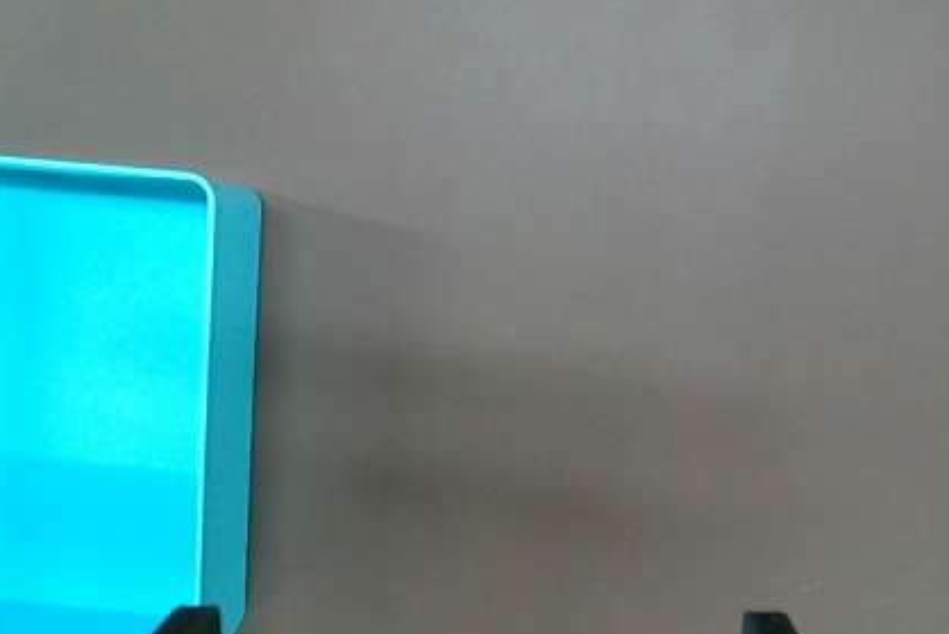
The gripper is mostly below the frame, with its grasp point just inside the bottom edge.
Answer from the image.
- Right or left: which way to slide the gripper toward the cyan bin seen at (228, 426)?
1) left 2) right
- 1
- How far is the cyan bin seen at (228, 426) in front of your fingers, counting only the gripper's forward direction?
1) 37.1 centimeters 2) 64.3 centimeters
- 1
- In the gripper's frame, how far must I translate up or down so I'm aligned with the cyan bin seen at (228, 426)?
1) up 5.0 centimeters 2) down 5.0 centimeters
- 2
